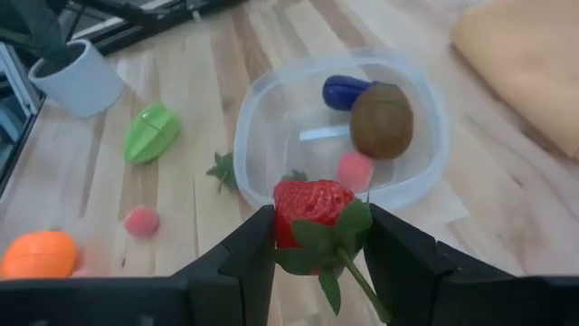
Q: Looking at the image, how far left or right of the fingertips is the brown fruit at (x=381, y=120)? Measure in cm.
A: Right 5.9 cm.
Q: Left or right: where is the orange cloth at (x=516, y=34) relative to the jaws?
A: Right.
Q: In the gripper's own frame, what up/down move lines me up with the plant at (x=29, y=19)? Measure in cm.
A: Up 9.6 cm.
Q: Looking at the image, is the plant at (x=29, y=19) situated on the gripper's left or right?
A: Left.
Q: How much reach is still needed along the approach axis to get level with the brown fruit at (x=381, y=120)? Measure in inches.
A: 5.2 in.
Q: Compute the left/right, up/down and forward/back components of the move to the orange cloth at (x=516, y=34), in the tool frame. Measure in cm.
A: Right 20.0 cm, then up 7.4 cm, then forward 20.4 cm.
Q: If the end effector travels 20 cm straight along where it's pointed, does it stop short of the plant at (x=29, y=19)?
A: Yes.
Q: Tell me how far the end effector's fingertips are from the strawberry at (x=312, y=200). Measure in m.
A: 0.019 m.
